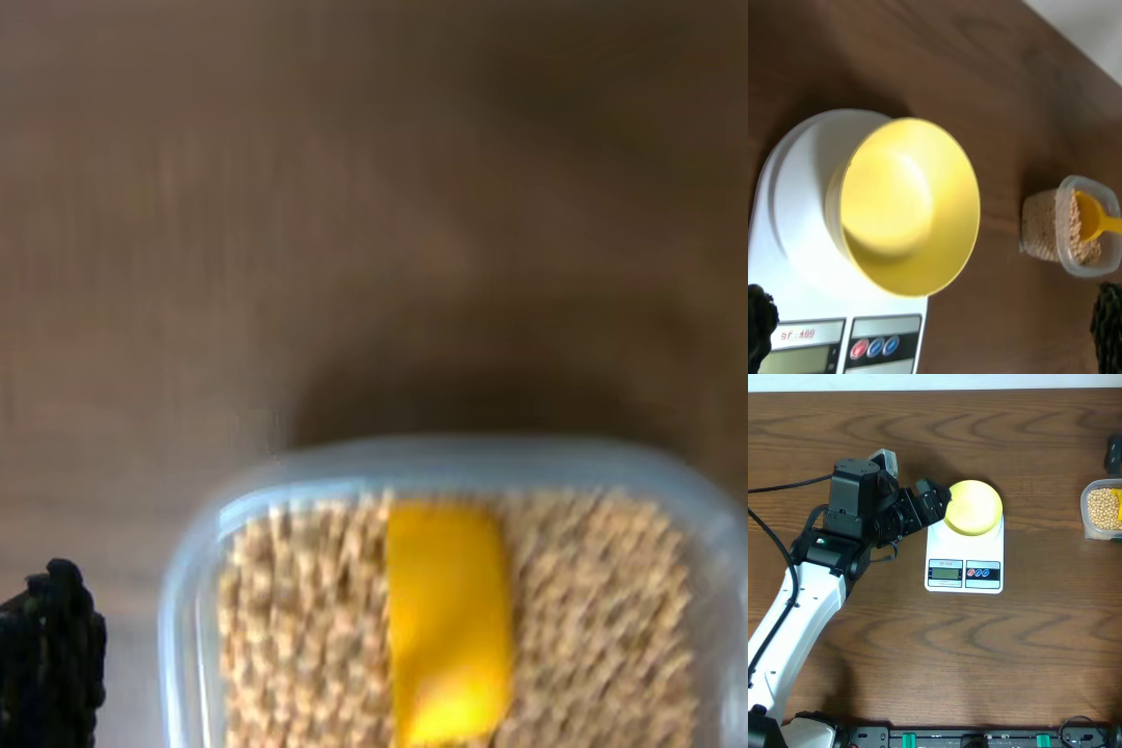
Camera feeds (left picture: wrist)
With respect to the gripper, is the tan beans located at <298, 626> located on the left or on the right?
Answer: Left
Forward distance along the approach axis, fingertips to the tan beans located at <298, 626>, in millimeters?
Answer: ~69 mm
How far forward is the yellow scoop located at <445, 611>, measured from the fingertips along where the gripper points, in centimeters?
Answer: ~5.4 cm
